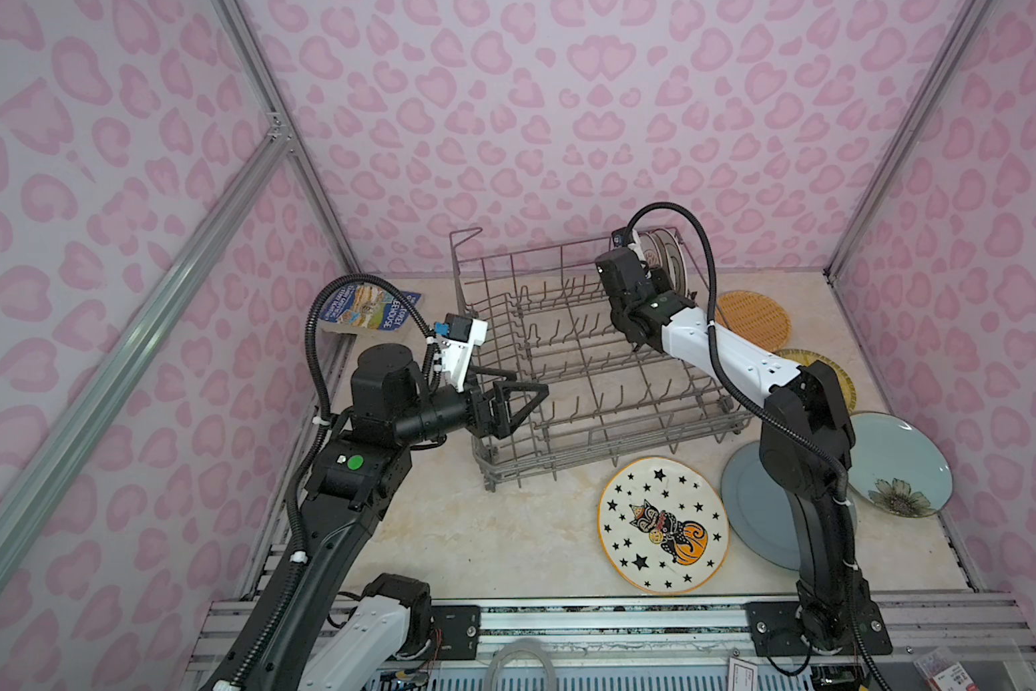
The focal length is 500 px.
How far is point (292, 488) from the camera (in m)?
0.504
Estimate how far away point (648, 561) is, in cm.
80.5
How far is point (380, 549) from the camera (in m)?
0.837
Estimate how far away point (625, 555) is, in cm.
80.7
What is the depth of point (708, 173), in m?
1.060
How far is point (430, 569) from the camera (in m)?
0.816
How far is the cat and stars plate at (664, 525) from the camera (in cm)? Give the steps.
Physical size: about 22.2 cm
Edges: (597, 525), (730, 525)
Apparent size = 730 - 597 = 133 px
Distance = focal length * physical size / apparent size = 500 * 22.2 / 133 = 83.5 cm
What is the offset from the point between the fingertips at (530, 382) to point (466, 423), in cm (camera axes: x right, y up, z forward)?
-7.3, -4.2, -6.5
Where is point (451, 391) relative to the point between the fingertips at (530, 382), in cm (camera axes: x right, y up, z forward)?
-9.0, -0.2, -7.0
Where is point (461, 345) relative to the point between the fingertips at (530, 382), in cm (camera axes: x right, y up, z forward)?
-7.9, 5.3, -6.4
